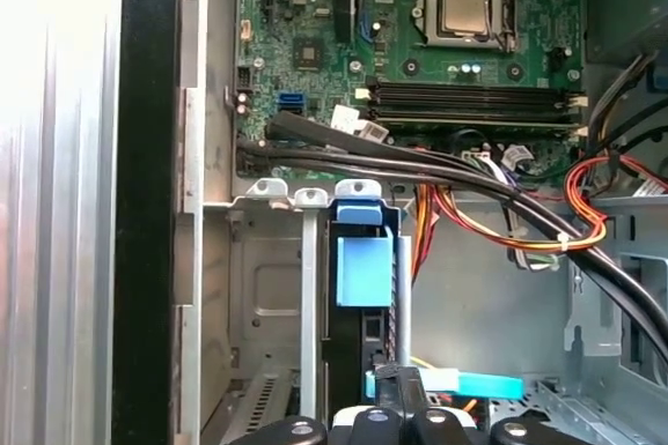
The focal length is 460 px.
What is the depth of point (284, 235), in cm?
32.3
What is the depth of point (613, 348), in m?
0.279
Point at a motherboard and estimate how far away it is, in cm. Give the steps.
Location: (438, 28)
Endpoints: (239, 27), (581, 40)
Apparent span = sqrt((581 - 239)^2 + (40 - 27)^2) = 342 px
Physical span: about 24.4 cm
Depth = focal length * physical span / apparent span = 460 * 24.4 / 342 = 32.8 cm
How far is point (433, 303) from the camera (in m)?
0.333
